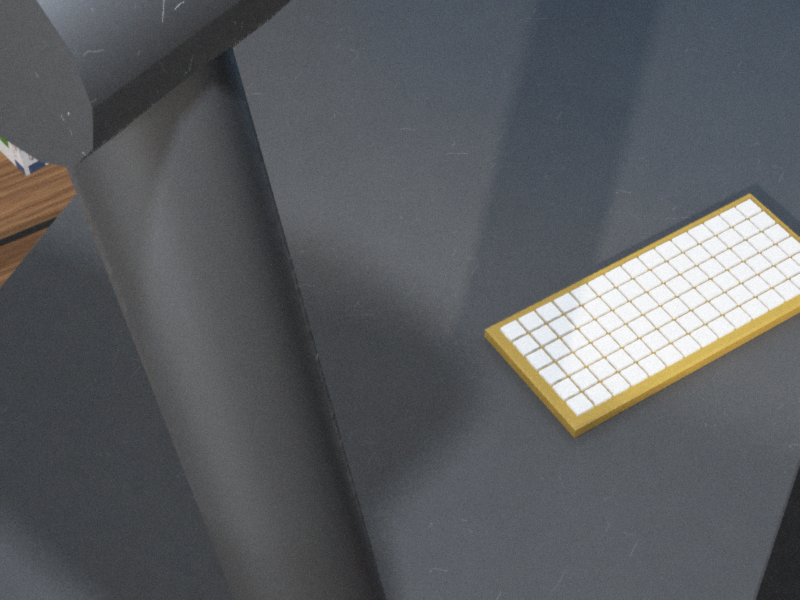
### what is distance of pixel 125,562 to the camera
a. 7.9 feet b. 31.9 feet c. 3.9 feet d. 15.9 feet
c. 3.9 feet

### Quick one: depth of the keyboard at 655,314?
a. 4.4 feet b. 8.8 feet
a. 4.4 feet

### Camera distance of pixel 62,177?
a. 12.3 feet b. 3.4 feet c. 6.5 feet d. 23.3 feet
c. 6.5 feet

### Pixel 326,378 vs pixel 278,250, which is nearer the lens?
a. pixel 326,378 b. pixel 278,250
b. pixel 278,250

